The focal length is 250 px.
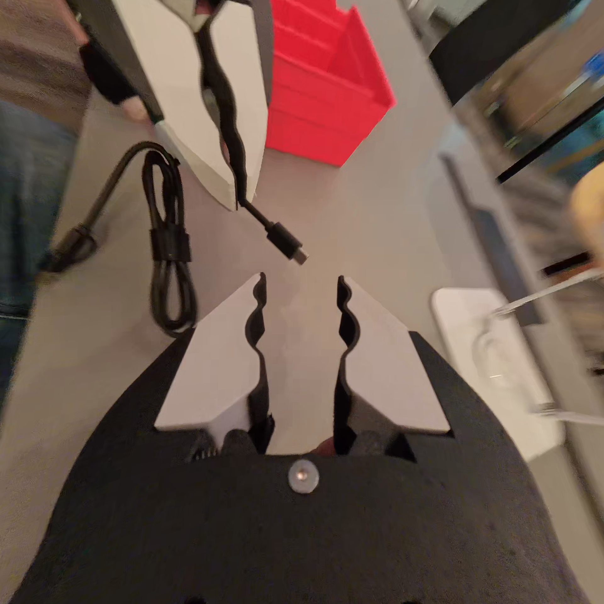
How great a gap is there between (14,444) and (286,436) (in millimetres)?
169

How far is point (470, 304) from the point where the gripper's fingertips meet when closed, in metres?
0.342

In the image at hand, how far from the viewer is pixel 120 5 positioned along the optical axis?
98mm

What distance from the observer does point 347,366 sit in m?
0.078

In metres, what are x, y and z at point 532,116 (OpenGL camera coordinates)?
(2.416, 1.948, -2.657)

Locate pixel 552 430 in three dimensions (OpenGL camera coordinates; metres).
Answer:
(0.344, -0.177, -0.348)

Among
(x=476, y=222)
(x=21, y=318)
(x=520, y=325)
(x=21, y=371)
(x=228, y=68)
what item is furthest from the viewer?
(x=476, y=222)

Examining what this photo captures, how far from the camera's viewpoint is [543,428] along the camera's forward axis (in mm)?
342

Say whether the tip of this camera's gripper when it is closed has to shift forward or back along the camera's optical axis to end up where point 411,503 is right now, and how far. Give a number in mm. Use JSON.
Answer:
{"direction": "back", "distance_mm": 107}

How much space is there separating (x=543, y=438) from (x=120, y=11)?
543 mm

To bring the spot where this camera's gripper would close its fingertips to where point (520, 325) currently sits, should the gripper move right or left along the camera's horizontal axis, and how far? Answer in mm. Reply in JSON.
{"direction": "right", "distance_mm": 364}

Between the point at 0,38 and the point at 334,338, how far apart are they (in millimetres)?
1789

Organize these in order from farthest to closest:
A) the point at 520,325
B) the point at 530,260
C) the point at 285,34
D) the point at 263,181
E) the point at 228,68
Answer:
the point at 530,260
the point at 520,325
the point at 285,34
the point at 263,181
the point at 228,68

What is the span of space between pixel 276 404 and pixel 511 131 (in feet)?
14.584

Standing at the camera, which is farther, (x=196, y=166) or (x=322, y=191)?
(x=322, y=191)

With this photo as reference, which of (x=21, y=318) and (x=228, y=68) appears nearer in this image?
(x=228, y=68)

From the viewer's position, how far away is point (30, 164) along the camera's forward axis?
235 millimetres

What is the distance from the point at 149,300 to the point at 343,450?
20.8 cm

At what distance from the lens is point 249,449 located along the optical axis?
5.7 cm

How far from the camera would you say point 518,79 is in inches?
110.06

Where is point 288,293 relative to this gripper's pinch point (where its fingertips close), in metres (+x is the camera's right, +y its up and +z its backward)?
(-0.015, -0.006, -0.111)

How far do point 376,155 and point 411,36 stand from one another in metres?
0.707

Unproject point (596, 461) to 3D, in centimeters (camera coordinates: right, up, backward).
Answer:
(42.9, -23.3, -36.9)

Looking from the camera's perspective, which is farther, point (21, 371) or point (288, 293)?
point (288, 293)

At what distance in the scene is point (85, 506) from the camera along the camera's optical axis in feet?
0.158

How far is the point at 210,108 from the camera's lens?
0.482 feet

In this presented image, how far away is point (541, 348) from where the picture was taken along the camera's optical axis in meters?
0.422
